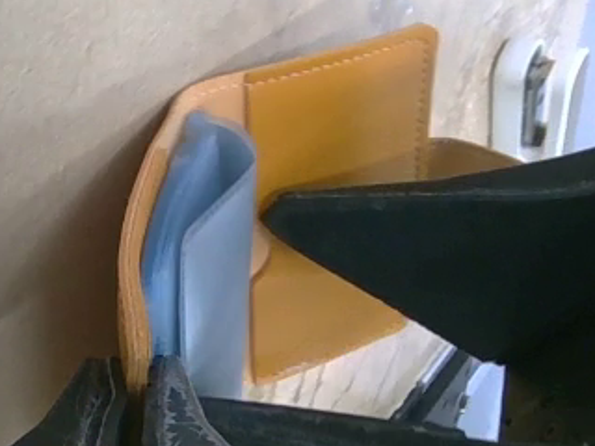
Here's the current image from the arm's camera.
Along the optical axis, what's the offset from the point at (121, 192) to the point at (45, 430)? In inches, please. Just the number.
-3.0
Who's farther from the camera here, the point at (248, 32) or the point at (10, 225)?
point at (248, 32)
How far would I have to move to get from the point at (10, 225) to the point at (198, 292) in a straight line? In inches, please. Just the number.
1.7
